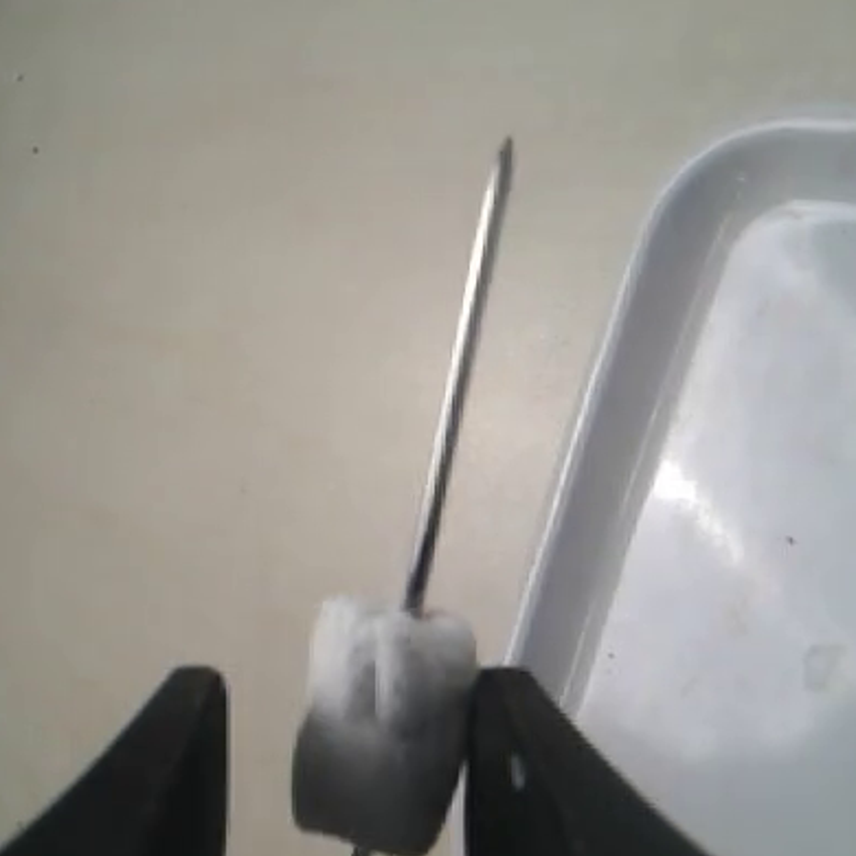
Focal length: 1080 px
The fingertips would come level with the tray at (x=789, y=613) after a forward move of 83 millimetres.
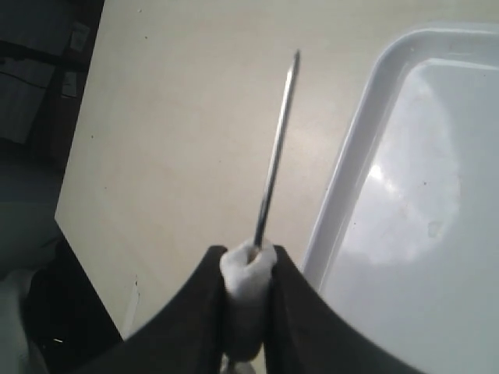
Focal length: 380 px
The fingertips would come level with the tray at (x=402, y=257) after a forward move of 76 millimetres.
